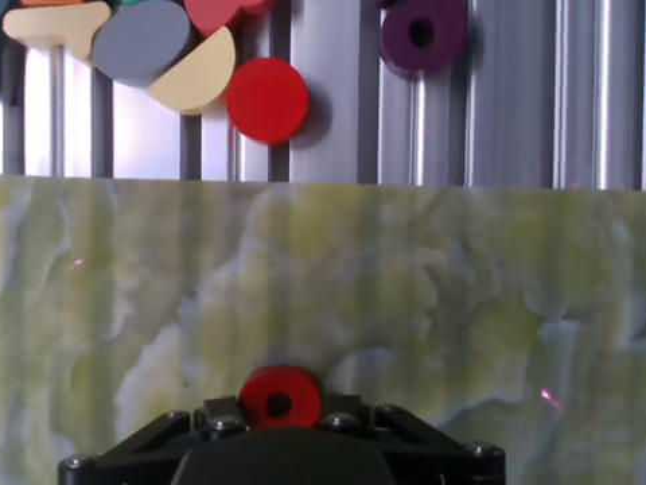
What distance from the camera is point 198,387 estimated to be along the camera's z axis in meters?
0.262

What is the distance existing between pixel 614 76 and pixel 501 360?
129 millimetres

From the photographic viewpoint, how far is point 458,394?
264 millimetres

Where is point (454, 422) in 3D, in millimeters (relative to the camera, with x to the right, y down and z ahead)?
(56, 77, 265)

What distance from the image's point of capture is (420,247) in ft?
0.860

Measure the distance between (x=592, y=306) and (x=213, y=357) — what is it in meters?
0.163

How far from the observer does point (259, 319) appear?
262 millimetres

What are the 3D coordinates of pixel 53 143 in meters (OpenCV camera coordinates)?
(-0.117, -0.043, 0.260)

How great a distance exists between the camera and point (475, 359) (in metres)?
0.264

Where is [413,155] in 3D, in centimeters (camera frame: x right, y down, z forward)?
(3.9, -3.7, 26.4)

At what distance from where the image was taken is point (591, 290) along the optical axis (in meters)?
0.264

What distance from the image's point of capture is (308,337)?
0.262 m

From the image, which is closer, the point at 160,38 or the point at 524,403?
the point at 160,38

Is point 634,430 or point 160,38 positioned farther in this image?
point 634,430

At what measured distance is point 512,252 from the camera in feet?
0.863

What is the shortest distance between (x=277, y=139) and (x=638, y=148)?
0.153 metres

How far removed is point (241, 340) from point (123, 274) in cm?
5.9

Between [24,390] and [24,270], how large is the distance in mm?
52

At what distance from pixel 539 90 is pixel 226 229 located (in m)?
0.146

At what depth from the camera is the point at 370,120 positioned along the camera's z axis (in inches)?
10.35
